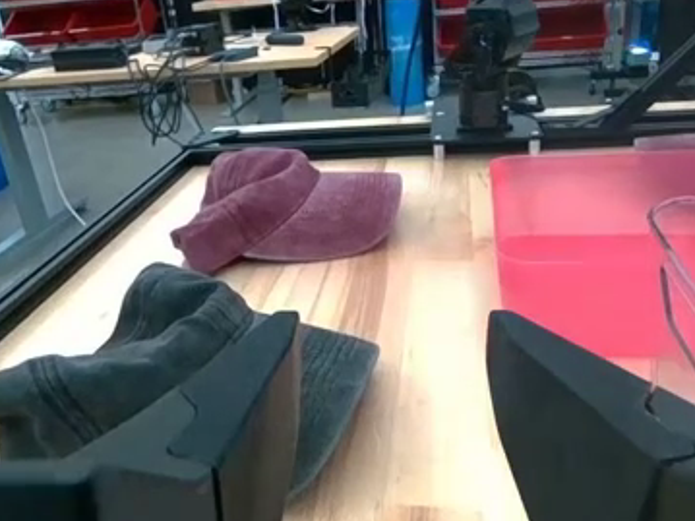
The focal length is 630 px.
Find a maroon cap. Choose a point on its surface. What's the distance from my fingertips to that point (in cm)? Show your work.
Where the fingertips would meet: pixel (398, 343), depth ≈ 11.0 cm
Maroon cap: pixel (285, 212), depth ≈ 53.0 cm
Ahead = object depth − fingertip depth = 53.0 − 11.0 = 42.0 cm
Right of the fingertips ≈ -5.6 cm
Down from the fingertips ≈ -3.7 cm
Total distance = √(ahead² + right² + down²) = √(42.0² + (-5.6)² + (-3.7)²) = 42.5 cm
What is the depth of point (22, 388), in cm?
28.8
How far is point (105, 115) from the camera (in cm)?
396.1
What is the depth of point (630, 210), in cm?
48.0
